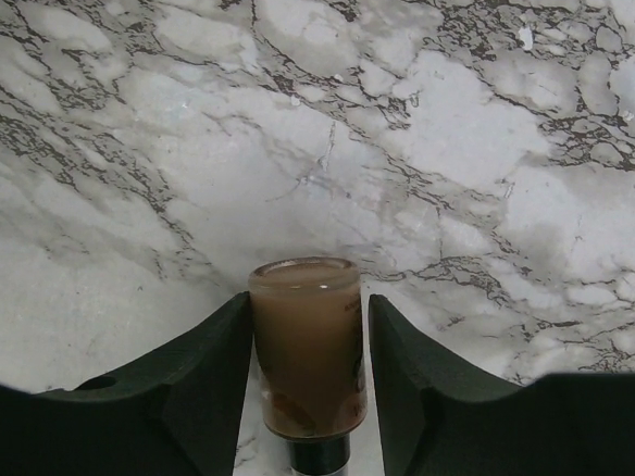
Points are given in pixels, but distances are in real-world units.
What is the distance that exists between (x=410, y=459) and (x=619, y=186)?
0.533 feet

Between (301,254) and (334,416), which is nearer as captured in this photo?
(334,416)

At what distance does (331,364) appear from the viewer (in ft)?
0.43

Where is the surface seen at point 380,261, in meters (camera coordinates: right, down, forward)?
(0.024, 0.009, 0.164)

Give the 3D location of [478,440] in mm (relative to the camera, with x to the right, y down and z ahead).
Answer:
(18, 23, 47)

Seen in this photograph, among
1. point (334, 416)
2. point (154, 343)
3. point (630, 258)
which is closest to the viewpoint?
point (334, 416)

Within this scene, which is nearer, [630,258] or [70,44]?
[70,44]

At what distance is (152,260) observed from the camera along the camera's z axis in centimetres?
15.2

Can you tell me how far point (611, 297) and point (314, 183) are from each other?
0.460 ft

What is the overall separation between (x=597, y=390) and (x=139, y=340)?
0.499 ft

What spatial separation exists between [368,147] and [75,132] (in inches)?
3.92

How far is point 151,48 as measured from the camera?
5.62 inches

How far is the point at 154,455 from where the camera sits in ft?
0.22

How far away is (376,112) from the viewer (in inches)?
6.14

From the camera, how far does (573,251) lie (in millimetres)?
175

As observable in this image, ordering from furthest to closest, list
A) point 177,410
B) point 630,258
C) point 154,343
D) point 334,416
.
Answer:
1. point 630,258
2. point 154,343
3. point 334,416
4. point 177,410

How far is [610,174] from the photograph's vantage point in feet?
0.57

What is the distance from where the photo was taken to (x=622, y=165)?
0.17 meters

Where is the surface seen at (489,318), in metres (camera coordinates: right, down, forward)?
(0.072, 0.034, 0.174)

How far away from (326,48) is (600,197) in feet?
0.42

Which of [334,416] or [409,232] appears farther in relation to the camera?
[409,232]

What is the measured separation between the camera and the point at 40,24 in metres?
0.14
